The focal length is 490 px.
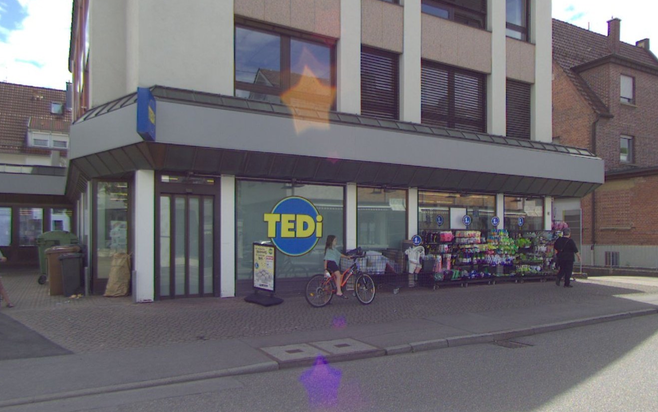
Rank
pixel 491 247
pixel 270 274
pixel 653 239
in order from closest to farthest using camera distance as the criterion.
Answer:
pixel 270 274 < pixel 491 247 < pixel 653 239

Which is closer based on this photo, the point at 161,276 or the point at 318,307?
the point at 318,307

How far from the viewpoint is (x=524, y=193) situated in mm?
15364

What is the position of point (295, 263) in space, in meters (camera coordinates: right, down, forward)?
(-0.78, 1.28, 11.38)

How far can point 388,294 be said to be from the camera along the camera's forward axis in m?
11.0

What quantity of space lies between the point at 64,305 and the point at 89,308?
0.64 metres

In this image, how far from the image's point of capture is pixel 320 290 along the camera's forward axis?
32.7ft

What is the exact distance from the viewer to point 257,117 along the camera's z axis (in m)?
9.95

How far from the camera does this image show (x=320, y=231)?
38.5ft

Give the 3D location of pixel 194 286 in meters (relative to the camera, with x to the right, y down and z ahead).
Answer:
(-2.83, 1.63, 10.30)

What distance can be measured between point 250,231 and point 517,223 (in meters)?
8.67

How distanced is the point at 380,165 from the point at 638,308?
6.23 meters

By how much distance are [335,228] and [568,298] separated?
5543 millimetres

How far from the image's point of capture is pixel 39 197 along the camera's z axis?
63.8 feet

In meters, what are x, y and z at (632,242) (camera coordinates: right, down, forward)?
(13.73, 1.57, 22.02)

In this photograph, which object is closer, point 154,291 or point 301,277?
point 154,291

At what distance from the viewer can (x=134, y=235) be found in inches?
379

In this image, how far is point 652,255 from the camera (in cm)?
2115

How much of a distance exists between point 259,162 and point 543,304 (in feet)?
21.7

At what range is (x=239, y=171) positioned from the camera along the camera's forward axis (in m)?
10.8

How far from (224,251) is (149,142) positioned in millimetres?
2730

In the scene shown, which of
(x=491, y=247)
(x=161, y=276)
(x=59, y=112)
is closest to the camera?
(x=161, y=276)

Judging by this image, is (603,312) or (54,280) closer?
(603,312)
